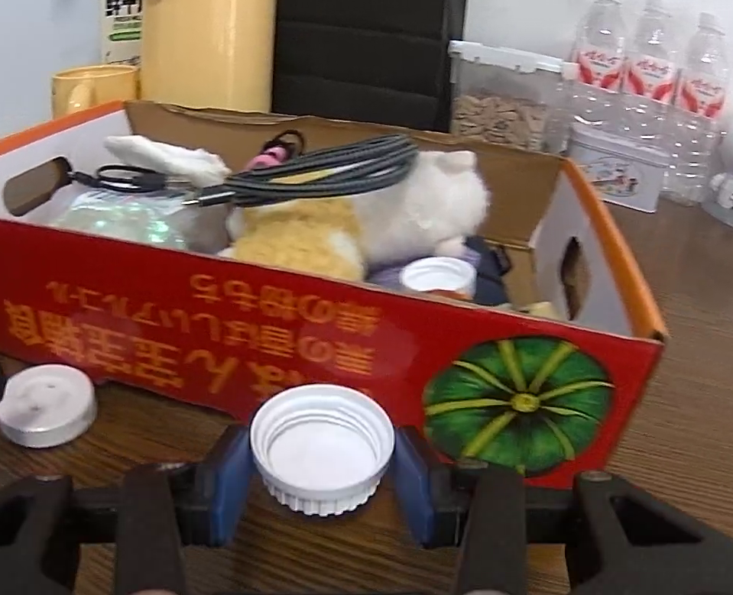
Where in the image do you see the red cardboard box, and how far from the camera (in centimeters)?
[246, 327], 17.7 centimeters

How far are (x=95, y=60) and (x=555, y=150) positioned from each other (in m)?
0.737

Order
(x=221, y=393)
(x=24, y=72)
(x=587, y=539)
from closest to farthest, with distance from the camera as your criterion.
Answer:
(x=587, y=539)
(x=221, y=393)
(x=24, y=72)

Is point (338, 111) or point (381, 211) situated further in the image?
point (338, 111)

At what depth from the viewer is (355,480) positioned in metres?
0.131

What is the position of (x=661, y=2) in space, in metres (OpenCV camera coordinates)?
(0.341, -0.332, 0.519)

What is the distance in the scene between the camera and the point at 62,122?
1.053 ft

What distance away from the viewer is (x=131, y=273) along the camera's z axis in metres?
0.175

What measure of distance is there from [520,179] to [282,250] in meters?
0.209

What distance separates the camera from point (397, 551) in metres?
0.165

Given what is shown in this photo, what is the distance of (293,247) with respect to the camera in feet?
0.697

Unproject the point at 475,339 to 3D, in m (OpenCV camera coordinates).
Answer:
(0.031, 0.012, 0.162)

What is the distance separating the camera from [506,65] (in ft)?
1.664

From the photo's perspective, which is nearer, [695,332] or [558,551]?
[558,551]

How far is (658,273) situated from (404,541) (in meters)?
0.322

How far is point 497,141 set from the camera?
549 mm

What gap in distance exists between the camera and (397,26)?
0.551m

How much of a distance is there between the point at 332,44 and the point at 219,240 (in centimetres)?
39.0
